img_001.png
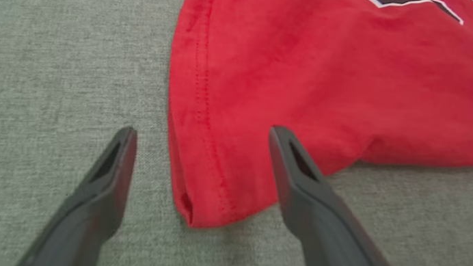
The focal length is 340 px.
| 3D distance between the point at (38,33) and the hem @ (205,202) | 118 millimeters. |
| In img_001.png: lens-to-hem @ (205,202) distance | 119 millimeters. |
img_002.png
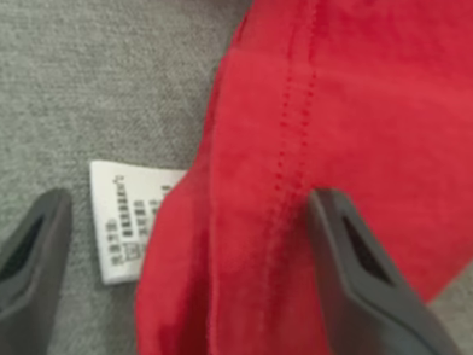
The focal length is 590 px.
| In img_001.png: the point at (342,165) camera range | 142 millimeters. |
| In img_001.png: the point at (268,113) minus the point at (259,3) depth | -29 millimeters. |
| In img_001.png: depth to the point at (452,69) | 193 millimeters. |
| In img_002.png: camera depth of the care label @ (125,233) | 98 millimeters. |
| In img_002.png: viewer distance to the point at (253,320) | 96 millimeters. |
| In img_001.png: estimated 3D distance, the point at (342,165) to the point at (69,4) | 160 millimeters. |
